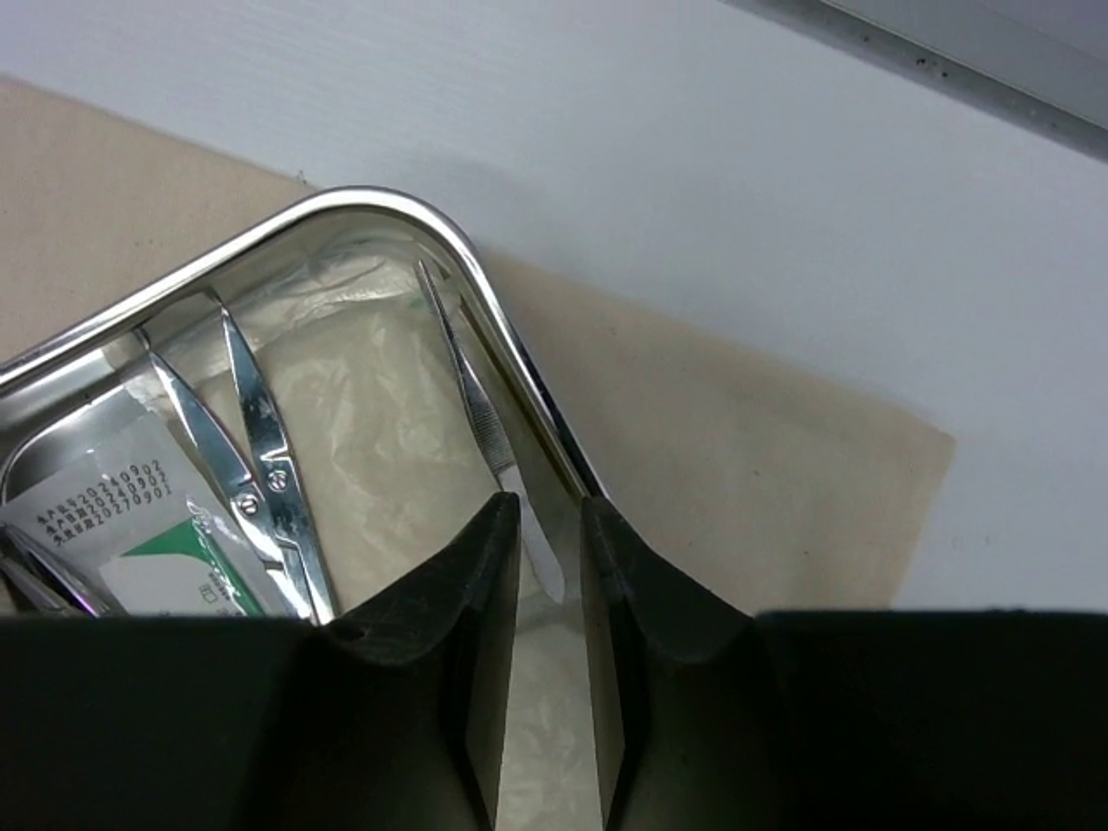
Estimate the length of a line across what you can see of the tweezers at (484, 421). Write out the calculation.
Real size ≈ 9.3 cm
Endpoints: (419, 260), (558, 602)
Size in pixels = √((558 - 419)² + (602 - 260)²) = 369 px
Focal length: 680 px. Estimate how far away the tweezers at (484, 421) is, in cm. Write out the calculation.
Depth = focal length · real size / size in pixels = 680 · 9.3 / 369 = 17.1 cm
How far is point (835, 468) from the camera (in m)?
0.203
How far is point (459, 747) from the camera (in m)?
0.070
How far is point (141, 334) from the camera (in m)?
0.162
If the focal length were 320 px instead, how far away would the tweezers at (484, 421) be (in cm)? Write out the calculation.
Depth = focal length · real size / size in pixels = 320 · 9.3 / 369 = 8.1 cm
